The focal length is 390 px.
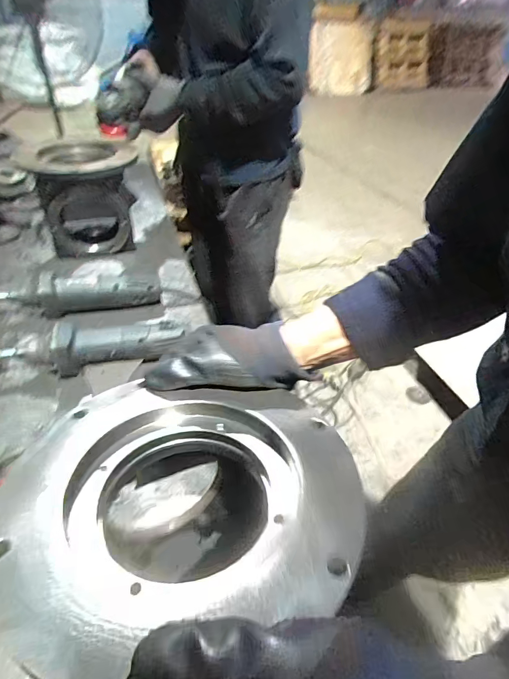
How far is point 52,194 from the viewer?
0.738m

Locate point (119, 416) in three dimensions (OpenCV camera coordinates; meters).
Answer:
(-0.109, 0.062, 0.318)

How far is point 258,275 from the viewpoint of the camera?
42.28 inches

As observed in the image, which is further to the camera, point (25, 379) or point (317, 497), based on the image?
point (25, 379)

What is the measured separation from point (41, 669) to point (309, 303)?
1.732m

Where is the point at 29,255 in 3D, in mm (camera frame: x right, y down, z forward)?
(-470, -174, 822)

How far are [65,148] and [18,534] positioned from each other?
822mm

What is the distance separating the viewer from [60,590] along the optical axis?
0.215 meters

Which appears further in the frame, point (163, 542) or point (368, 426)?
point (368, 426)

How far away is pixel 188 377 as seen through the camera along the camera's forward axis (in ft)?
1.096

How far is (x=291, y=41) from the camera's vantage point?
93.8cm

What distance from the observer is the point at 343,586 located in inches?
8.32

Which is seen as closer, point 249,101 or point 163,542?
point 163,542

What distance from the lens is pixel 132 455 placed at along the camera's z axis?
1.017 feet

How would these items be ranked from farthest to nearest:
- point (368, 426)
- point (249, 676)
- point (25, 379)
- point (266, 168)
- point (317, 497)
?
point (368, 426) > point (266, 168) > point (25, 379) > point (317, 497) > point (249, 676)

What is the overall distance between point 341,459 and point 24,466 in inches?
8.80

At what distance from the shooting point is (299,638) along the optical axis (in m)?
0.162

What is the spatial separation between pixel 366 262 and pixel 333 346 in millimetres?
1953

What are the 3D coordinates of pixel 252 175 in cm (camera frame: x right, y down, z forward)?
(-0.5, -38.4, 92.3)

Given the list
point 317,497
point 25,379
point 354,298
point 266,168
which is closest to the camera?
point 317,497

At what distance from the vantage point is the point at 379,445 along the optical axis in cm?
137.8

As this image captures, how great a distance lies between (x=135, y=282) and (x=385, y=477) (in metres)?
1.030

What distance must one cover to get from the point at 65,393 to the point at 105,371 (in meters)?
0.063
